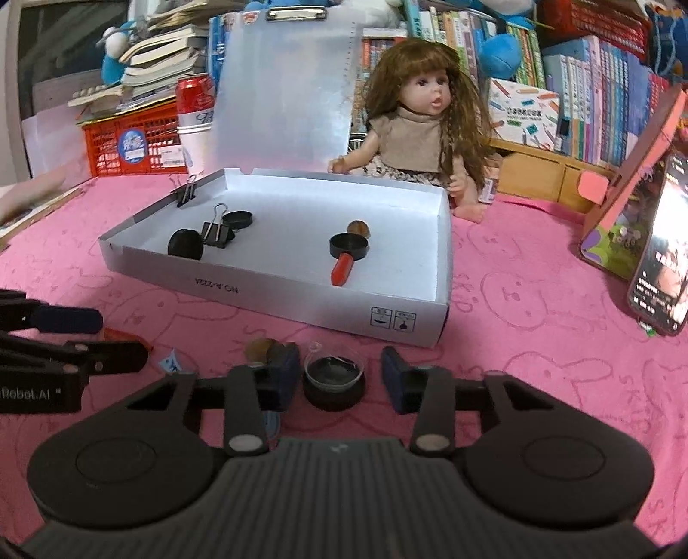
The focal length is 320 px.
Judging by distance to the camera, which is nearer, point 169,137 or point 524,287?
point 524,287

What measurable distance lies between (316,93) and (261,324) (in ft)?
1.216

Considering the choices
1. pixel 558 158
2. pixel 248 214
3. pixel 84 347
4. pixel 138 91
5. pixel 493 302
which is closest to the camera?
pixel 84 347

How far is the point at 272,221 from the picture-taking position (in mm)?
335

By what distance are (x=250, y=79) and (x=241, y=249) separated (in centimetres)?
32.4

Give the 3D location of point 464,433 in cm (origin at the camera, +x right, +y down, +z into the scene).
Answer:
(6.2, 7.9, 13.6)

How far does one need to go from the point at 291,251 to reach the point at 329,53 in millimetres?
340

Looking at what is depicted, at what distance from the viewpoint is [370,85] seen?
0.371 metres

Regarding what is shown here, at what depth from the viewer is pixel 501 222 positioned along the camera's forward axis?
36.8 cm

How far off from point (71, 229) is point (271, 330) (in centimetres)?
38.5

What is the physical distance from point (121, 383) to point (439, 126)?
423 mm

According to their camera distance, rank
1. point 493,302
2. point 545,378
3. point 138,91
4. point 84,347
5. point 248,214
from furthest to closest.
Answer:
point 138,91, point 248,214, point 493,302, point 545,378, point 84,347

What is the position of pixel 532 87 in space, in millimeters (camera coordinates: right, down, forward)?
(291, -281, 359)

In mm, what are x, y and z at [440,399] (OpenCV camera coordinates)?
(25, 32, 74)

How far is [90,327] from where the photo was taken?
177mm

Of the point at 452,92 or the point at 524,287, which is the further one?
the point at 452,92

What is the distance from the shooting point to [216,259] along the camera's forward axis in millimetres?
269

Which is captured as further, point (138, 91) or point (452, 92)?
point (138, 91)

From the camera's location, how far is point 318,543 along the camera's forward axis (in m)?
0.033

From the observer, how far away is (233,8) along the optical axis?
1.359 feet

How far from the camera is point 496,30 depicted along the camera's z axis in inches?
14.54

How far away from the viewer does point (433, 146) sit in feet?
1.238

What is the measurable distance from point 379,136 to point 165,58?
16.93 inches
